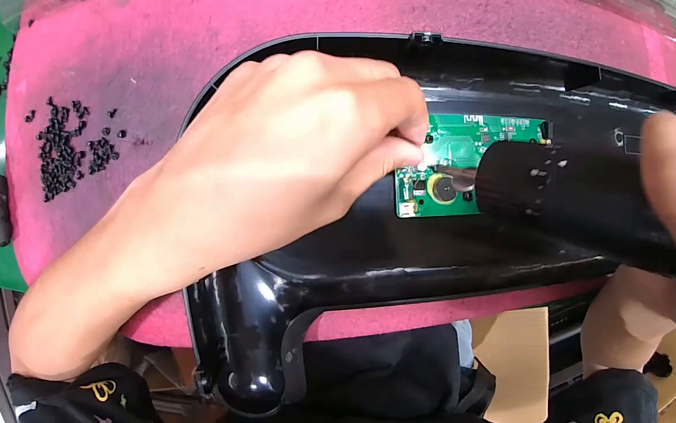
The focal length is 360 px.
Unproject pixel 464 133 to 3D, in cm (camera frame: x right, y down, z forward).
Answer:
(7.5, -4.7, 20.3)

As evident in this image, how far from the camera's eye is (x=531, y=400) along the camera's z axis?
48.4cm

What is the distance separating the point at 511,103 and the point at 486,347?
1.554ft

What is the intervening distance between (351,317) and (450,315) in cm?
6.5

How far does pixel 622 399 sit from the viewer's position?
192 millimetres

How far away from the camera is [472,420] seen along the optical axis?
311 millimetres

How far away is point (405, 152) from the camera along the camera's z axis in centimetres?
17.3

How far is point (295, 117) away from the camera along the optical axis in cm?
11.4

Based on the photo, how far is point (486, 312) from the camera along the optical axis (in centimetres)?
22.4

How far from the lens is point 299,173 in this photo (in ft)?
0.39

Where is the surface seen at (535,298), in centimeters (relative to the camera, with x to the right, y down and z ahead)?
(13.9, 6.2, 22.5)

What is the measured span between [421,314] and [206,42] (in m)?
0.22

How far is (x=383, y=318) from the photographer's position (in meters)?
0.22

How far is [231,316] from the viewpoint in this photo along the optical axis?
0.20m

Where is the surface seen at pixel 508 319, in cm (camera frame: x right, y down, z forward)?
(27.2, 17.3, 52.0)
